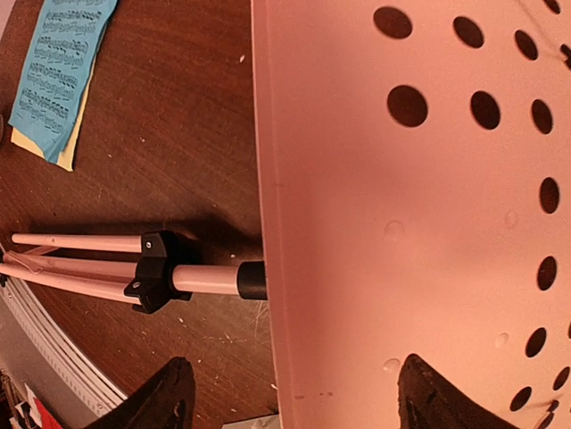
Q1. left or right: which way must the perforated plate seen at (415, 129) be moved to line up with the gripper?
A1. left

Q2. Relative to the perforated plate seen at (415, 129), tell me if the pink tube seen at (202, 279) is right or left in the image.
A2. left

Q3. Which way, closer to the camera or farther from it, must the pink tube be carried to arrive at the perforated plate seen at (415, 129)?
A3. closer

